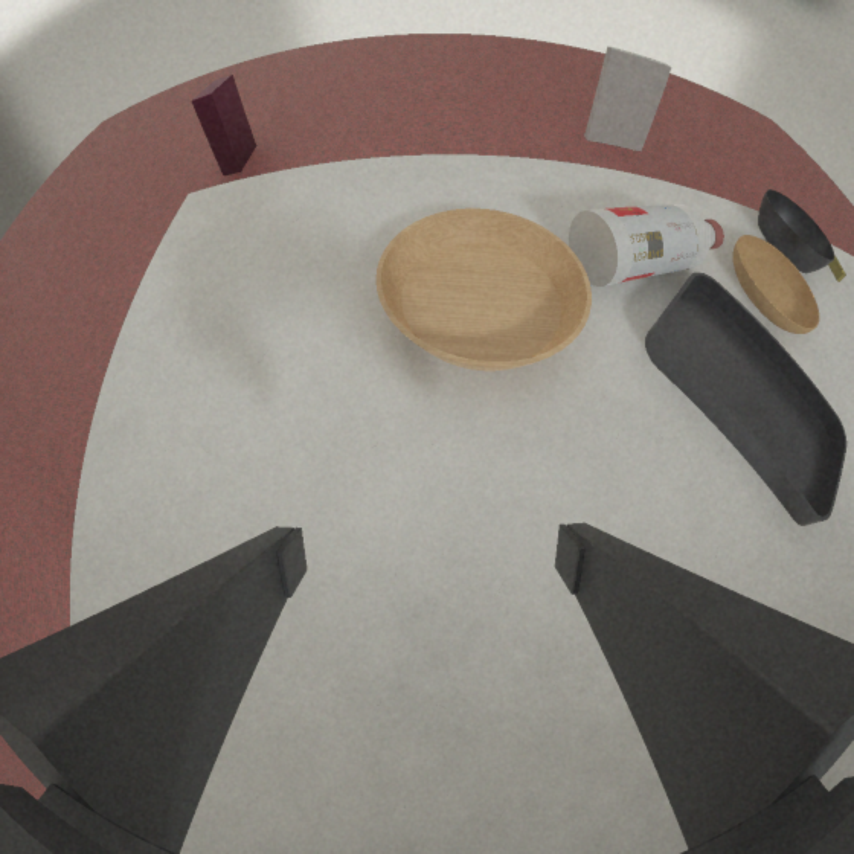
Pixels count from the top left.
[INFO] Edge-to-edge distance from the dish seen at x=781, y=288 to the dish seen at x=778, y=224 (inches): 1.4
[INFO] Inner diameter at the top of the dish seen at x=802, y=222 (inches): 4.9
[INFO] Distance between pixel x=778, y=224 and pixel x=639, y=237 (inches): 11.9
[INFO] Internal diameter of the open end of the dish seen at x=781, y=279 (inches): 4.8
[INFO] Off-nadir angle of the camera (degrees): 21
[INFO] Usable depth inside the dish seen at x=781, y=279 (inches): 0.8
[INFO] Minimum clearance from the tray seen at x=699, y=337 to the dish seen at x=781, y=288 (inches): 1.6
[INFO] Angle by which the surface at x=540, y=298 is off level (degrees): 0
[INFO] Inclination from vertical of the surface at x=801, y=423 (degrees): 90
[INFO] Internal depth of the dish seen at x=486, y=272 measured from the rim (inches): 1.0
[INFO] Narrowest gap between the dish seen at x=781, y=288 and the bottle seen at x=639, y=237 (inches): 1.2
